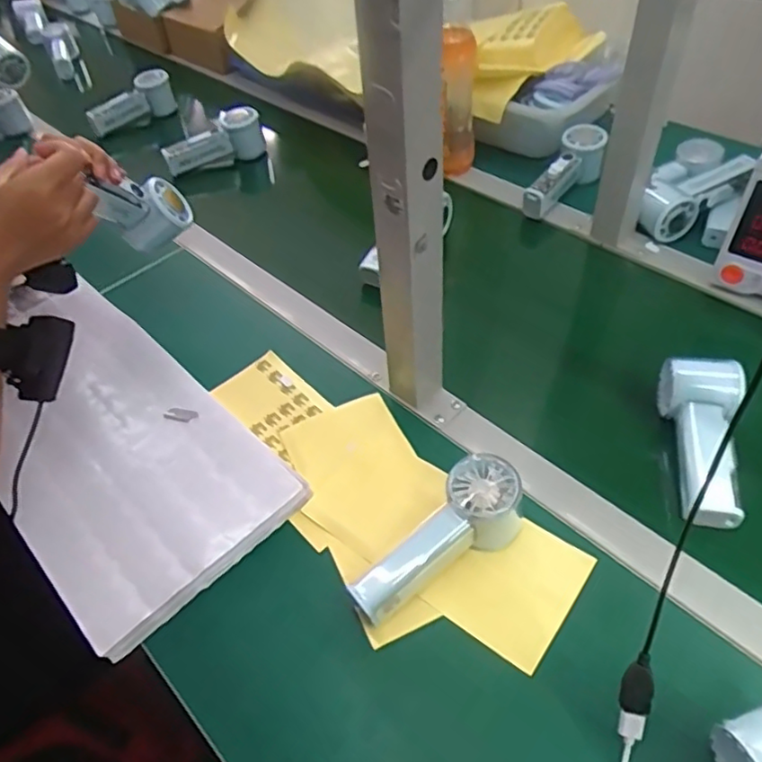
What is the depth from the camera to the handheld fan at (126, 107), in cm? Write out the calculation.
Opposite edges: (87, 118), (172, 88)
Physical span across the line of sight ≈ 15.2 cm
Span in pixels = √((172 - 87)² + (118 - 88)²) = 90 px
Focal length ≈ 620 px
Distance from the camera = focal length × physical span / span in pixels = 620 × 15.2 / 90 = 104.7 cm
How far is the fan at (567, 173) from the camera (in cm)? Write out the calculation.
Opposite edges: (598, 125), (533, 220)
Physical span across the line of sight ≈ 15.0 cm
Span in pixels = √((598 - 533)² + (220 - 125)²) = 115 px
Distance from the camera = focal length × physical span / span in pixels = 620 × 15.0 / 115 = 80.9 cm
